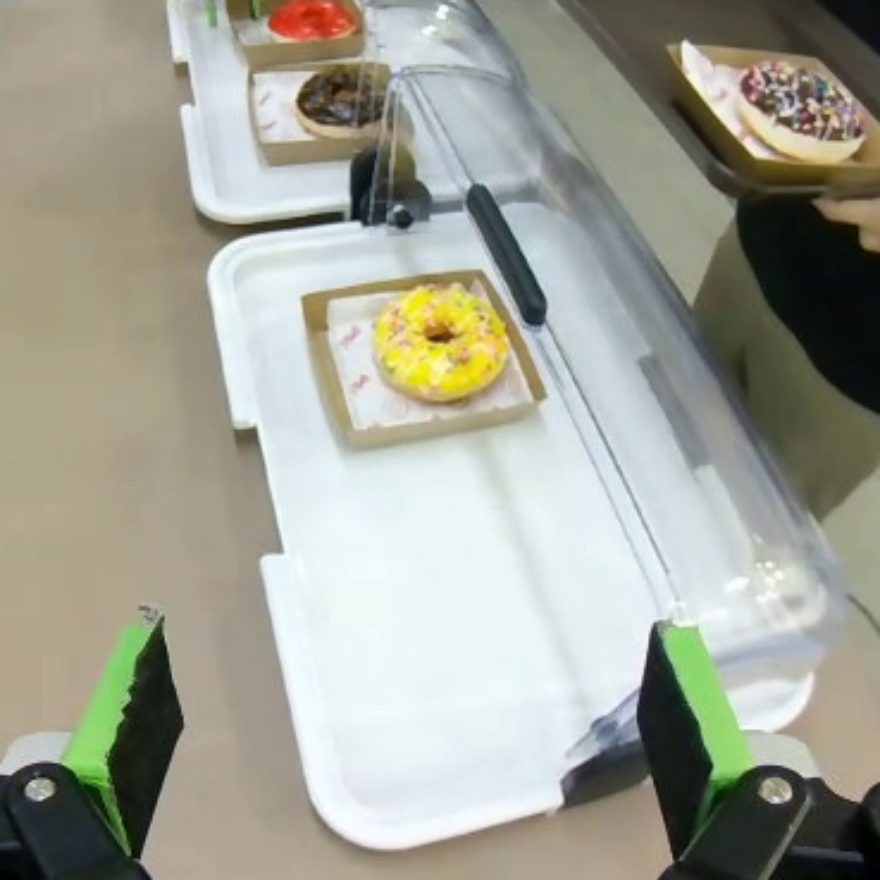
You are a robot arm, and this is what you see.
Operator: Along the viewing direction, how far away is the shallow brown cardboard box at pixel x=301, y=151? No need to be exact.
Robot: 29 inches
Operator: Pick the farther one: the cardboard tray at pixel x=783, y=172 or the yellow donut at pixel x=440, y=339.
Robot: the yellow donut
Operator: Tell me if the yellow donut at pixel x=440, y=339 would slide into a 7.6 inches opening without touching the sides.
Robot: yes
